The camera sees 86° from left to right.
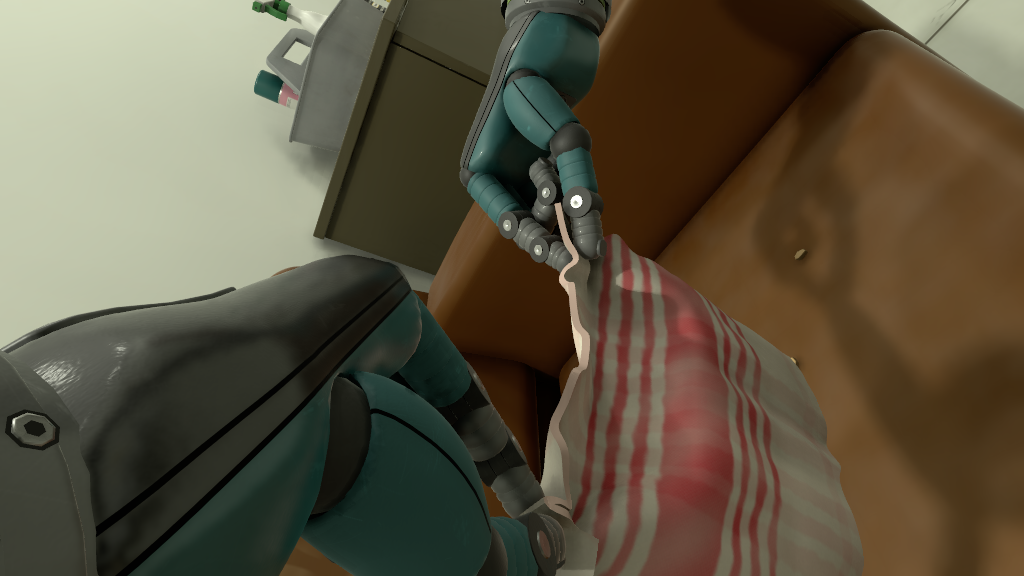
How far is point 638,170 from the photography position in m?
0.59

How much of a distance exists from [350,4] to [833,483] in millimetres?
1330

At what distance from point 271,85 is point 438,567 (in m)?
1.29

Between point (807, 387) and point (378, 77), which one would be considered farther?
point (378, 77)

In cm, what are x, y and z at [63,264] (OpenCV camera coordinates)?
(-67.0, -3.5, 81.8)

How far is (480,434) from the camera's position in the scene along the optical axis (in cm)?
16.6

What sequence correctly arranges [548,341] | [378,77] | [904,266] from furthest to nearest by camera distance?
[378,77], [548,341], [904,266]

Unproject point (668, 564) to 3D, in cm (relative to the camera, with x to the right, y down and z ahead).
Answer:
(5.4, 9.6, 19.0)

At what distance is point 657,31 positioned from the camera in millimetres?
492

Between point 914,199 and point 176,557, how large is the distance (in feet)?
1.51

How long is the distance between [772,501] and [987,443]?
6.56 inches

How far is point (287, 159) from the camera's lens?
1222 millimetres

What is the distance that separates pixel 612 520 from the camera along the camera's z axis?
0.19 meters

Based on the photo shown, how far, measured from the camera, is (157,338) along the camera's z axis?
0.07 meters

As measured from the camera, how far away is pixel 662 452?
0.22 meters

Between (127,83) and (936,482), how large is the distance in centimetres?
145.0

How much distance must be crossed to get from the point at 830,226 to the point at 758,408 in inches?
9.78

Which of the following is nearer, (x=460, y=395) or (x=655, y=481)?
(x=460, y=395)

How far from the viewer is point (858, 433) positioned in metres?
0.36

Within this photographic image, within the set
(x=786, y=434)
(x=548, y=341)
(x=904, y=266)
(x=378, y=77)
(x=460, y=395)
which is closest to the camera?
(x=460, y=395)

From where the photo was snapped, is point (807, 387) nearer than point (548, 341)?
Yes

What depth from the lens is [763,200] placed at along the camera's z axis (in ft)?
1.71

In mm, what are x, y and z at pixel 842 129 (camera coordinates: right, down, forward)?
(277, -133, 460)
